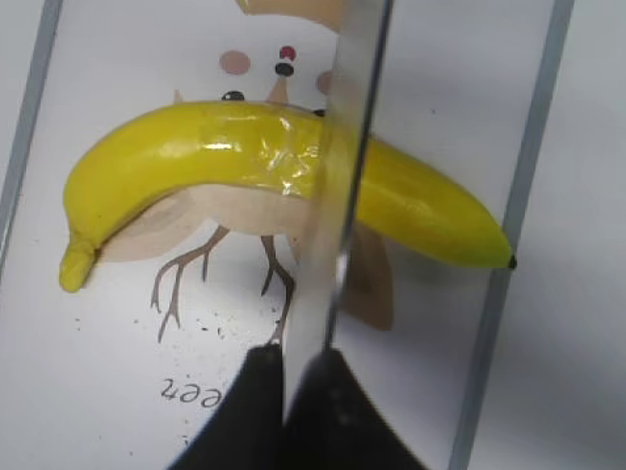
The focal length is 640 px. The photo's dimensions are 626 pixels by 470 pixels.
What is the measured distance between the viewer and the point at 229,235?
0.279m

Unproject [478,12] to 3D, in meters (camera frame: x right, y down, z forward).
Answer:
(0.068, -0.092, 0.272)

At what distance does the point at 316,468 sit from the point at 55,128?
0.231 metres

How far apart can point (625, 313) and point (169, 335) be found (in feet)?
0.643

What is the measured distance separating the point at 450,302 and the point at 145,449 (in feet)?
0.493

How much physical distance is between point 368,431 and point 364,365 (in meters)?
0.196

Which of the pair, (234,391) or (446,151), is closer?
(234,391)

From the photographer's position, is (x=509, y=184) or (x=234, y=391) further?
(x=509, y=184)

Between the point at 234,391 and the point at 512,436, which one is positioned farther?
the point at 512,436

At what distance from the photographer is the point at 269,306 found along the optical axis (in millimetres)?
281

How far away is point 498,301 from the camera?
282mm

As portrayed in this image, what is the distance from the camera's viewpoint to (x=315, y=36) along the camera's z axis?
27.3 centimetres

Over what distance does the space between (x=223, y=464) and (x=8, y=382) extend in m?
0.244

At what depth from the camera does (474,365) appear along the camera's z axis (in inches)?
11.17

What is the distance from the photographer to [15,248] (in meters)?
0.281

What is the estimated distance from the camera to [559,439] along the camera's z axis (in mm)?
289

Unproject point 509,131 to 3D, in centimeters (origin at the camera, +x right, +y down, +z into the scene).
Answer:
(8.2, -4.3, 27.5)

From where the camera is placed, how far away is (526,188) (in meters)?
0.277

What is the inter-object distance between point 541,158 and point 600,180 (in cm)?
2.6

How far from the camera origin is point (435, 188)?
255mm

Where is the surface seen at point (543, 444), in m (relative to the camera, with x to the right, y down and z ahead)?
(0.100, 0.091, 0.289)
